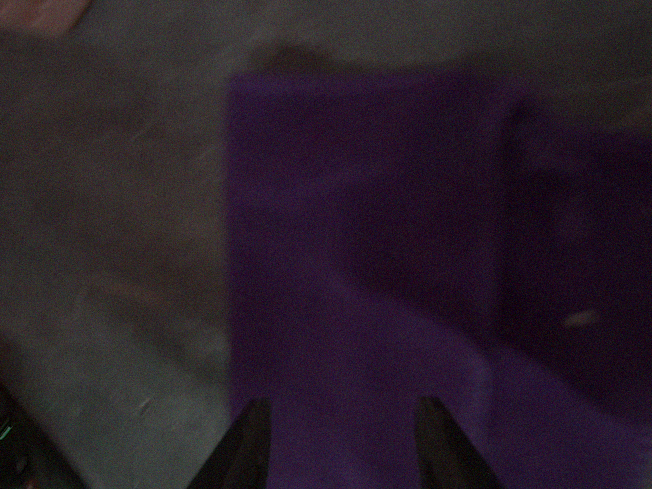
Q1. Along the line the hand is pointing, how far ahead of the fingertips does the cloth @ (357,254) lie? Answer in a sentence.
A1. Ignoring sideways offset, the cloth @ (357,254) is ahead of the fingertips along the gripper's axis by 5.7 centimeters.

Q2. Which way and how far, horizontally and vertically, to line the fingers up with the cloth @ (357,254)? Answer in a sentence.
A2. The horizontal and vertical correction to target the cloth @ (357,254) is 0.7 centimeters to the right and 1.7 centimeters up.

